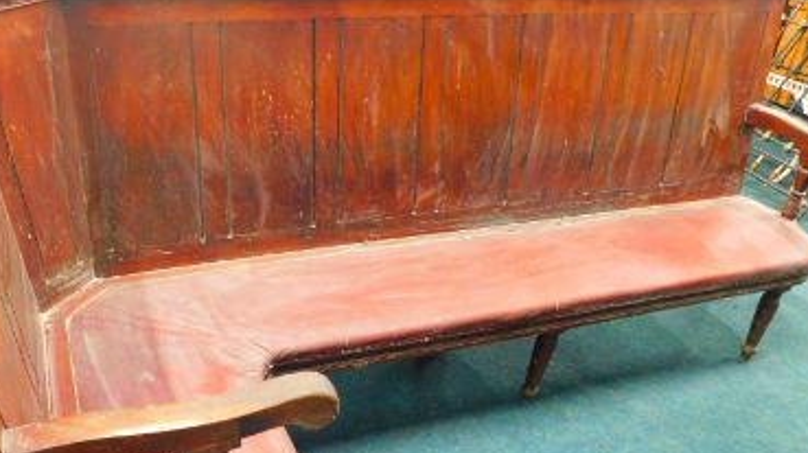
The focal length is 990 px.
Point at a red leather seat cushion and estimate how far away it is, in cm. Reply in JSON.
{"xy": [362, 316], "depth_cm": 216.7}
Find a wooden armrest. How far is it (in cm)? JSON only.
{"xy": [167, 430], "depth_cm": 140.4}
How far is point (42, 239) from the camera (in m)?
2.043
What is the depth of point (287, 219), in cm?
239.3
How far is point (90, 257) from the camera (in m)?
2.218
